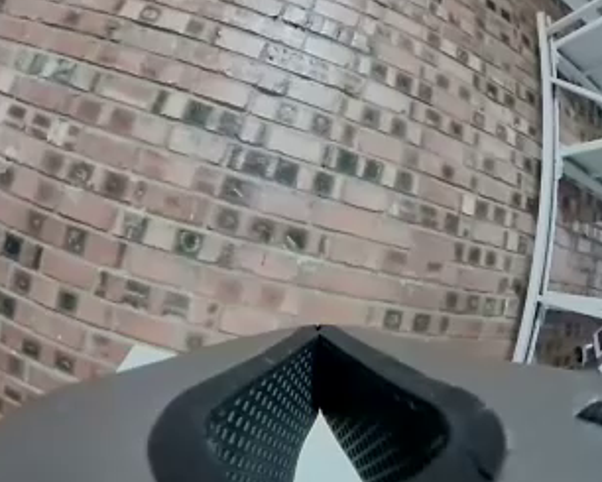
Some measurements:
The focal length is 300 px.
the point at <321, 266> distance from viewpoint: 61.2cm.
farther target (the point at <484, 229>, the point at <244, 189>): The point at <484, 229>.
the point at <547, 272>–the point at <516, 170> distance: 30.9cm.
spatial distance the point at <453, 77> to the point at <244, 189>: 62.9cm.
